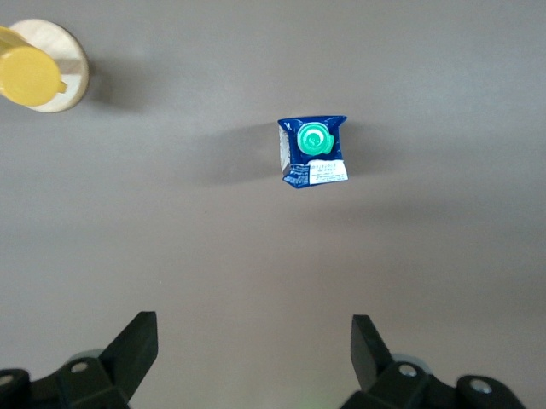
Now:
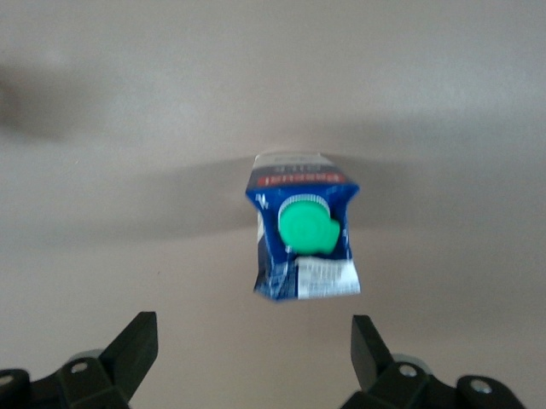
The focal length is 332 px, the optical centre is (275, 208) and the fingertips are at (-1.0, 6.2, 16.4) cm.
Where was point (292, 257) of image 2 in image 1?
[306, 160]
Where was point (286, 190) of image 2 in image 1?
[302, 120]
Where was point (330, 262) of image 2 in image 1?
[329, 162]
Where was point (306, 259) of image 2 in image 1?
[315, 161]
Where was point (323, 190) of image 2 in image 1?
[325, 119]
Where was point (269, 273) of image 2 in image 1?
[291, 169]
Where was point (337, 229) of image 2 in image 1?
[332, 140]
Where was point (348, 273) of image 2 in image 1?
[340, 167]
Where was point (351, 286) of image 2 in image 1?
[342, 175]
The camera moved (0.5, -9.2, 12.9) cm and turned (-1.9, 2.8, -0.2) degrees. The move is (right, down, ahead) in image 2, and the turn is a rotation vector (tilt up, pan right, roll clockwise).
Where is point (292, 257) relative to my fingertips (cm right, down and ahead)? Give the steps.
Match in image 1: (306, 160)
Lens distortion: small
Without the rotation = (306, 160) rotated by (1.9, -2.8, 0.2) degrees = (290, 149)
Parallax in y = 149 - 257 = -108 px
Pixels from centre = 149 - 208 = -59 px
Depth = (focal length · move down - pixels from centre · move ahead) / parallax = (332 · (-9.2) - (-59) · 12.9) / (-108) = (-3054.4 - (-761.1)) / (-108) = -2293.3 / (-108) = 21.2 cm
Right of the camera = (x - centre x) · depth / focal length = (292 - 275) · 21.2 / 332 = 1.1 cm
Down from the camera = (y - centre y) · depth / focal length = (257 - 208) · 21.2 / 332 = 3.1 cm
From the fingertips = (right, down, depth) - fingertips = (1.1, 3.1, 21.2) - (-1.0, 6.2, 16.4) = (2.1, -3.1, 4.8) cm
Between the fingers? no
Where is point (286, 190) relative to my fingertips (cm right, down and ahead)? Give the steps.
Match in image 1: (302, 120)
Lens distortion: small
Without the rotation = (302, 120) rotated by (1.9, -2.8, 0.2) degrees = (286, 108)
Parallax in y = 108 - 190 = -82 px
Pixels from centre = 108 - 208 = -100 px
Depth = (focal length · move down - pixels from centre · move ahead) / parallax = (332 · (-9.2) - (-100) · 12.9) / (-82) = (-3054.4 - (-1290)) / (-82) = -1764.4 / (-82) = 21.5 cm
Right of the camera = (x - centre x) · depth / focal length = (286 - 275) · 21.5 / 332 = 0.7 cm
Down from the camera = (y - centre y) · depth / focal length = (190 - 208) · 21.5 / 332 = -1.2 cm
From the fingertips = (right, down, depth) - fingertips = (0.7, -1.2, 21.5) - (-1.0, 6.2, 16.4) = (1.7, -7.4, 5.1) cm
Between the fingers? no
